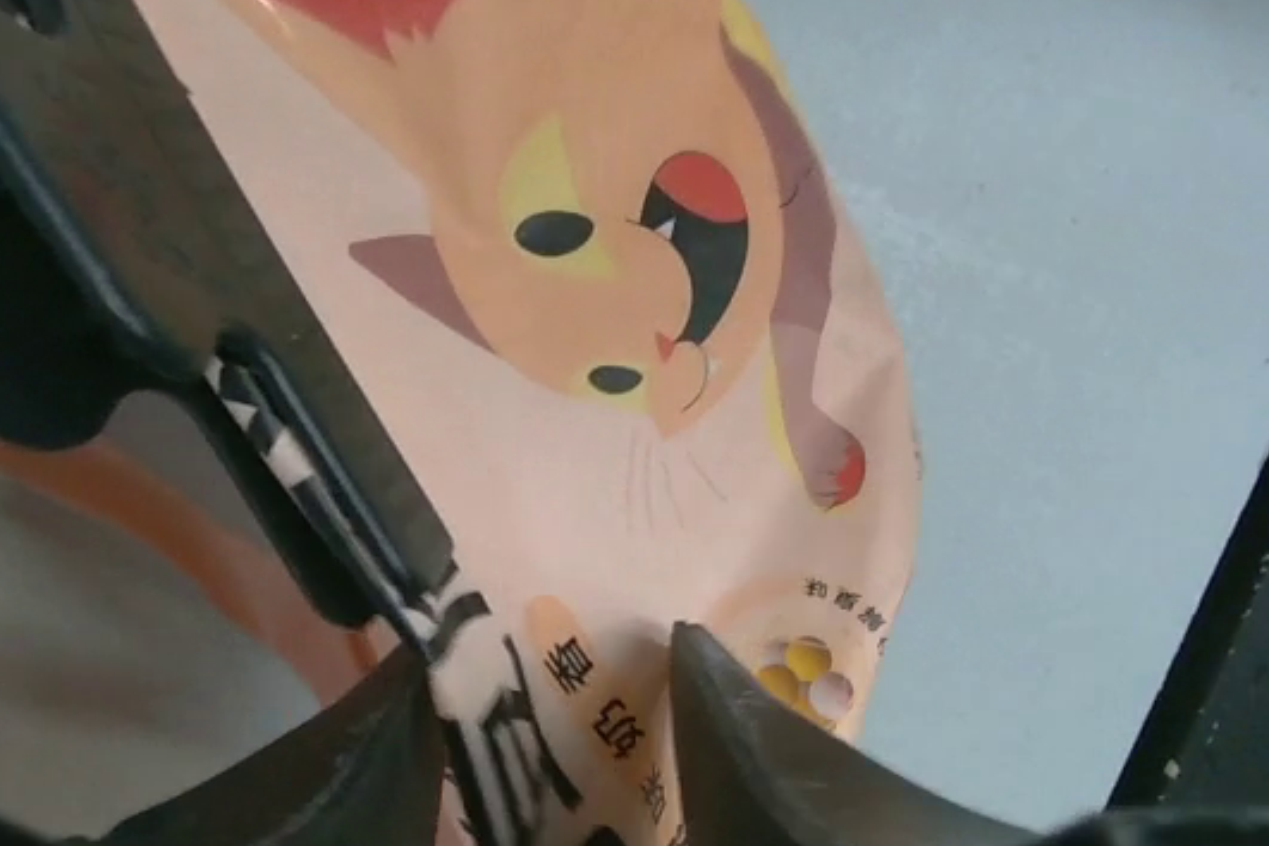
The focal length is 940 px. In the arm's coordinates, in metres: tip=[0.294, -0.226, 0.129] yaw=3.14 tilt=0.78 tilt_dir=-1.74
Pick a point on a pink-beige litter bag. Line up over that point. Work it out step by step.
Pink-beige litter bag: pixel (529, 170)
Spot straight below the gripper: (555, 637)
Offset right in the image ≈ -0.003 m
Offset up in the image ≈ 0.071 m
Image right, in the arm's axes = (cos(yaw), sin(yaw)) = (cos(3.14), sin(3.14)) = (-1.000, 0.002)
Image up, in the arm's axes = (-sin(yaw), cos(yaw)) = (-0.002, -1.000)
Move = offset right × image right + offset up × image up = -0.003 × (-1.000, 0.002) + 0.071 × (-0.002, -1.000) = (0.003, -0.071) m
Target = tip + move = (0.294, -0.226) + (0.003, -0.071) = (0.297, -0.297) m
Distance to move = √(0.003² + (-0.071)²) = 0.071 m
Lined up before the move (within 0.02 m)? 0.071 ≥ 0.02, so no
